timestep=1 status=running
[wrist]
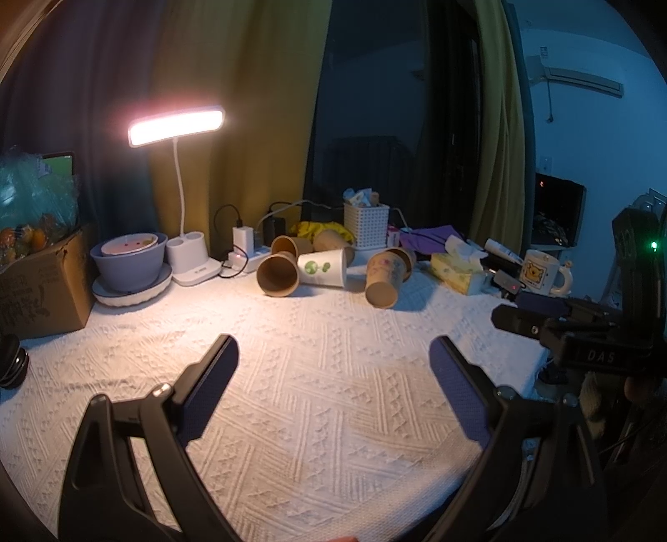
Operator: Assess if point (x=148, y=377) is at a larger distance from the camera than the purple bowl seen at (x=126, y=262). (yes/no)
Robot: no
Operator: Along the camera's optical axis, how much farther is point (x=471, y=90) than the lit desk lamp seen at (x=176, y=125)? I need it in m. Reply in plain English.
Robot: It's 0.593 m deeper.
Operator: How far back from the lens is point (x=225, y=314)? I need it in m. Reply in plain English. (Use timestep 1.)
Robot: Approximately 0.362 m.
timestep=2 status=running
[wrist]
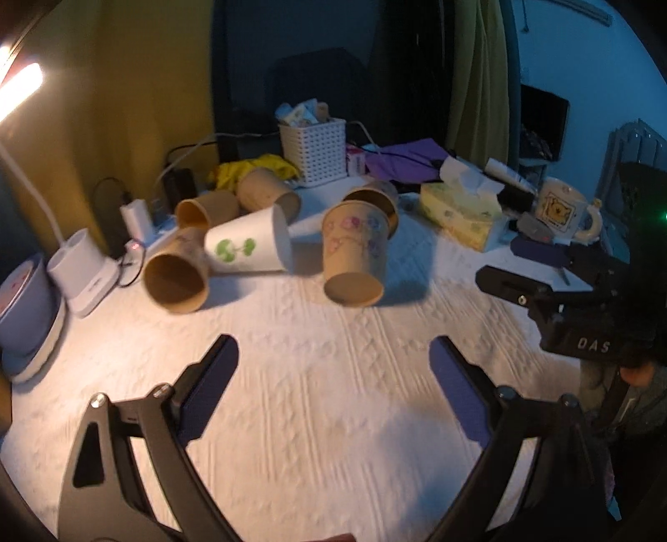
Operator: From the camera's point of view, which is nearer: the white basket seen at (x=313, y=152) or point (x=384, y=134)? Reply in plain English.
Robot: Going with the white basket seen at (x=313, y=152).
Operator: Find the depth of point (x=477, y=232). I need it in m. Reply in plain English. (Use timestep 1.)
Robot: Close to 1.090 m.
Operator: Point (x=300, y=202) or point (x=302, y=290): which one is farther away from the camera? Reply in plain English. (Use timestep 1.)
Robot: Point (x=300, y=202) lies farther out.
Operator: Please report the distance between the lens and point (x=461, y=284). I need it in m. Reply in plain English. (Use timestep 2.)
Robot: It's 0.252 m away.
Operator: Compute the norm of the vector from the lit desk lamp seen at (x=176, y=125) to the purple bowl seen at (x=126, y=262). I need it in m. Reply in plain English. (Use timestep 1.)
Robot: 0.230 m or so.
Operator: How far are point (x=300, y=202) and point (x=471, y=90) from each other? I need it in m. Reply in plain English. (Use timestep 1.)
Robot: My estimate is 1.076 m.
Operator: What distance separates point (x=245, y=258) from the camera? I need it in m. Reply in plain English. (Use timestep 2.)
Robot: Roughly 0.246 m.
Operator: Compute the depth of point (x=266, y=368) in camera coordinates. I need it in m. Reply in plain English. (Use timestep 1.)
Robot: Point (x=266, y=368) sits about 0.271 m away.
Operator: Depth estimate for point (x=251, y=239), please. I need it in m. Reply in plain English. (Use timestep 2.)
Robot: It's about 0.238 m away.
